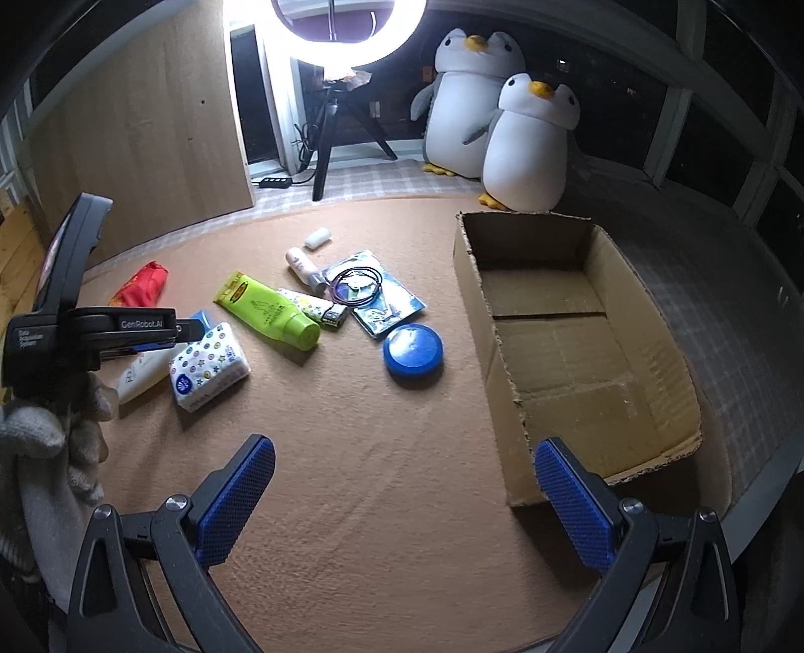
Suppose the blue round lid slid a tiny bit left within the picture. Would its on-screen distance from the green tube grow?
no
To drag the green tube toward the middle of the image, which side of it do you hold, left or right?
right
